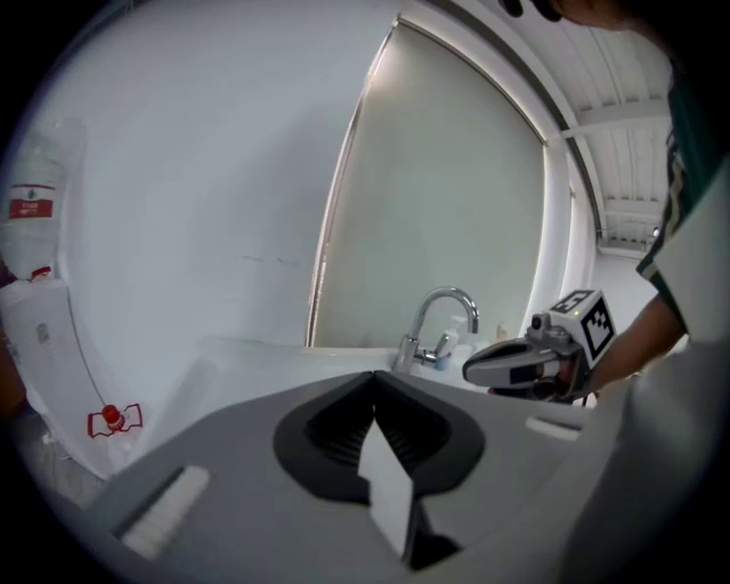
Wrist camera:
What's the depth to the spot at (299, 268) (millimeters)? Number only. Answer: 357
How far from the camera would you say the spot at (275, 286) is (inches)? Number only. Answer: 13.7
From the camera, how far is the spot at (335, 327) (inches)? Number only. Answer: 22.4
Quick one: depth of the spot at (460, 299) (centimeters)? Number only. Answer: 33.0
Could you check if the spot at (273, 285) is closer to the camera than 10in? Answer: No.
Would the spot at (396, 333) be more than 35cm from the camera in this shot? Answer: Yes.
